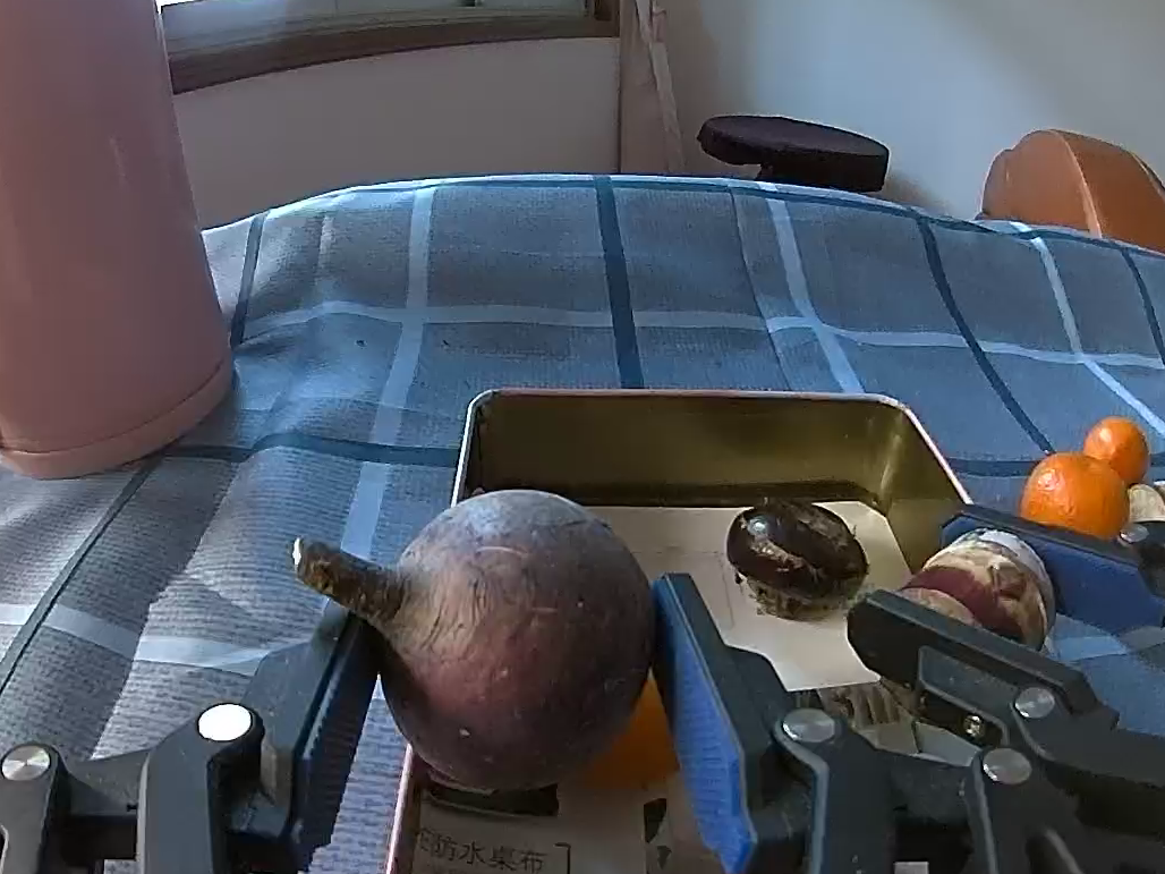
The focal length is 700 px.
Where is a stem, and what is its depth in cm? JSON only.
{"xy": [374, 592], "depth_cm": 10.2}
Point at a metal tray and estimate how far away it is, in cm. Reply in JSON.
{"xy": [626, 449], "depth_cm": 23.6}
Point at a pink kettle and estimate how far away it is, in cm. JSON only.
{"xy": [78, 331], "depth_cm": 24.4}
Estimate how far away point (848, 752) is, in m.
0.069
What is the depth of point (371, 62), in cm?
130.6
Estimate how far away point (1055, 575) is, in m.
0.112
